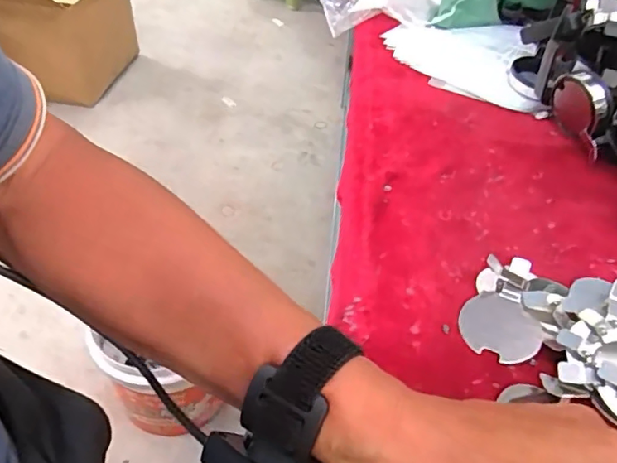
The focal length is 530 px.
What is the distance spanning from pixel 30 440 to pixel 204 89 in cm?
161.5

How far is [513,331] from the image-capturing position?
378mm

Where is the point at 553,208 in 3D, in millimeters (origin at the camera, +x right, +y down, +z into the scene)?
(220, -22, 484)

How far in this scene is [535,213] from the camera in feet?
1.572

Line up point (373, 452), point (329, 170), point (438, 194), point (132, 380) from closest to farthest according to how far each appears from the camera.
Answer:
point (373, 452) → point (438, 194) → point (132, 380) → point (329, 170)

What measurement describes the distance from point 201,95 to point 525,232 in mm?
1580

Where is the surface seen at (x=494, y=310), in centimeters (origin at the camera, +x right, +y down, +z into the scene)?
(13.2, 5.5, 39.2)

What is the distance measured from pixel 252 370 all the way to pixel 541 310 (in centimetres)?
23.9

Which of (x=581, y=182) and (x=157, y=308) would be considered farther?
(x=581, y=182)

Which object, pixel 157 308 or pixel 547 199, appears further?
pixel 547 199

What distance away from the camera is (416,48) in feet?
2.252

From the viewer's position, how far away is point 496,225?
18.19 inches

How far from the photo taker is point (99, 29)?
1.699 meters

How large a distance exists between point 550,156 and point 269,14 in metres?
2.068

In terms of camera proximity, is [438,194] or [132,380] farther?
[132,380]

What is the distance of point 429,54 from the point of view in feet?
2.226

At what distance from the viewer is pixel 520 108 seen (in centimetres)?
60.7

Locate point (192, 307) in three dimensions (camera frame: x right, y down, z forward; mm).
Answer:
(-53, 34, 248)

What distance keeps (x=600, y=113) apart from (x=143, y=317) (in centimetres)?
48.0

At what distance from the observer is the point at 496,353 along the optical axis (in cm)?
37.1

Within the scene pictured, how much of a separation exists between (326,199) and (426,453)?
1.325 m

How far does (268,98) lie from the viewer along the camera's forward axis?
6.096 feet

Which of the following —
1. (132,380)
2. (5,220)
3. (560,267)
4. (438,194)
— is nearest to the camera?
(5,220)
